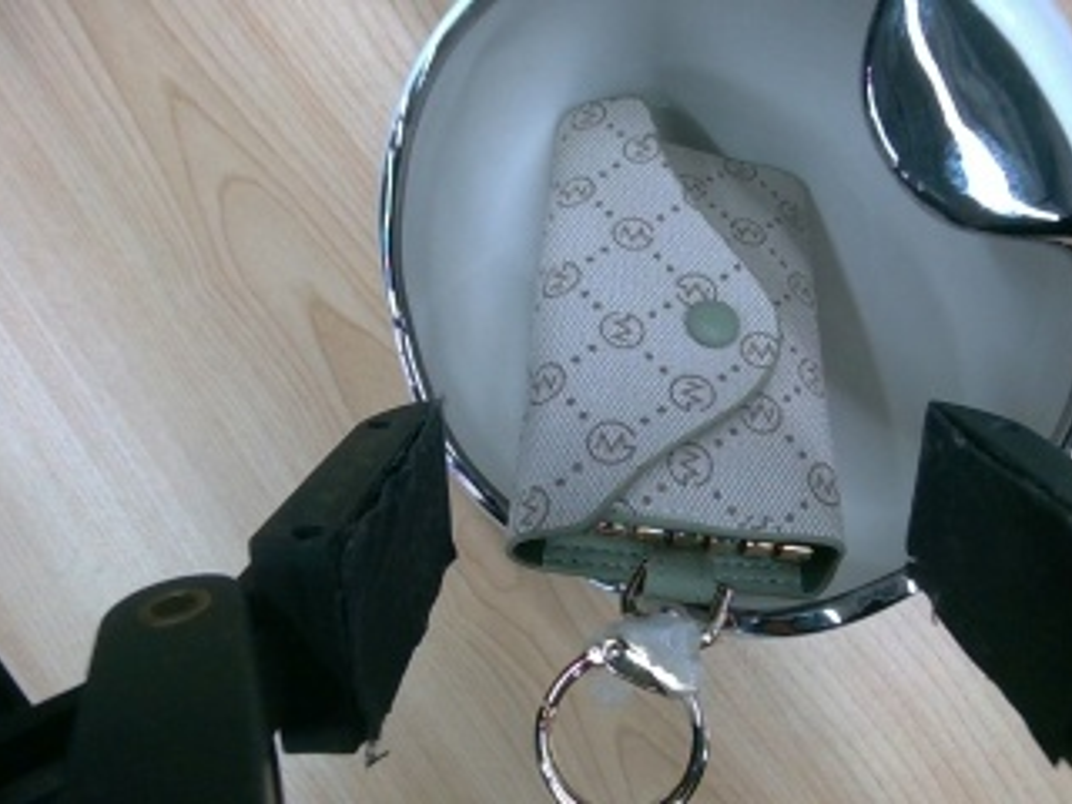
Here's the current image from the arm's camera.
Q: What's the camera depth reading for the grey patterned key pouch seen at (675,477)?
A: 12.9 centimetres
Q: 4 centimetres wide hole, the grey patterned key pouch seen at (675,477) pass or not
Answer yes or no.
A: no
